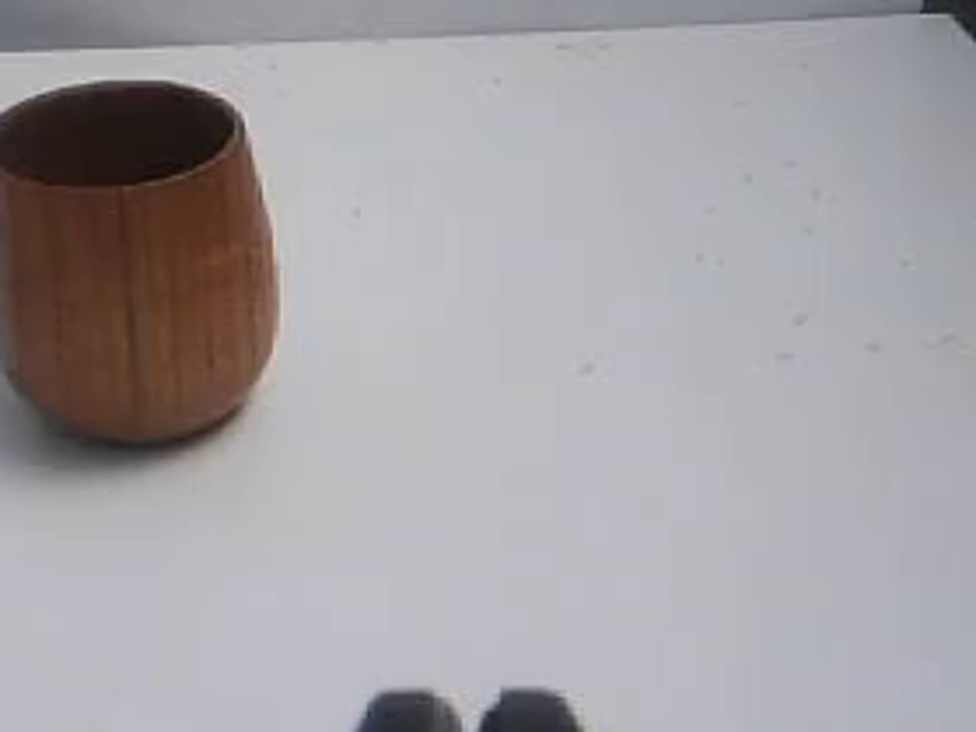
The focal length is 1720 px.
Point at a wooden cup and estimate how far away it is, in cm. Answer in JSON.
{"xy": [120, 204], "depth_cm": 40.7}
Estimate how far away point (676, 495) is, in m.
0.44
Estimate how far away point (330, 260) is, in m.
0.54
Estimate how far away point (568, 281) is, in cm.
53.2
